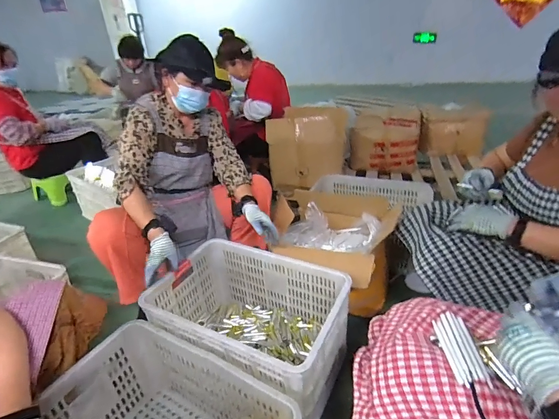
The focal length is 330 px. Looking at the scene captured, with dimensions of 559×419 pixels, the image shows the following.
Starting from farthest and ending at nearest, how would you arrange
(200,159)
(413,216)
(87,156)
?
1. (87,156)
2. (200,159)
3. (413,216)

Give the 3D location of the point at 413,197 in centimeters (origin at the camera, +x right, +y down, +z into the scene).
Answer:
(61.0, -5.6, 151.7)

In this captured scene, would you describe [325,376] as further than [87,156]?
No

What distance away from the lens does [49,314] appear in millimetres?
746

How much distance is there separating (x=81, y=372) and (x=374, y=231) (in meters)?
0.952

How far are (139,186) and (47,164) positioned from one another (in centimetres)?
130.5

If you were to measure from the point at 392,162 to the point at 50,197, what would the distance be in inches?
82.08

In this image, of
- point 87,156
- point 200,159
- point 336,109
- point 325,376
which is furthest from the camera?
point 87,156

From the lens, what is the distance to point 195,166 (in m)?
1.223

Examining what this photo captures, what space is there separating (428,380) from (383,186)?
1118 mm

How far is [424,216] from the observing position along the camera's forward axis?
102.3cm

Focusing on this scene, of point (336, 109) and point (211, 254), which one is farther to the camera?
point (336, 109)

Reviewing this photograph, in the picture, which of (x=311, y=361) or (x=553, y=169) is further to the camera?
(x=553, y=169)

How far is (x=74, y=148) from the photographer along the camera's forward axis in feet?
6.703

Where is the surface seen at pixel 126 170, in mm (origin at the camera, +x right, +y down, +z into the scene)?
(-502, -128, 1087)

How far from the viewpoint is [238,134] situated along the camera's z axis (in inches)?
82.58

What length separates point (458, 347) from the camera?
0.631 meters

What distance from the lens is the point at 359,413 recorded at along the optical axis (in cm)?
66.2

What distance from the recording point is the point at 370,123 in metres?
1.973

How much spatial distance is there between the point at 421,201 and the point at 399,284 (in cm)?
39.8

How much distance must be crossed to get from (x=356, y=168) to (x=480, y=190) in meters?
1.091

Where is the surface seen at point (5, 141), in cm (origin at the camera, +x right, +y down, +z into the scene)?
(-148.6, -36.7, 180.1)

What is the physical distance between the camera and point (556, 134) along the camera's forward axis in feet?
2.961
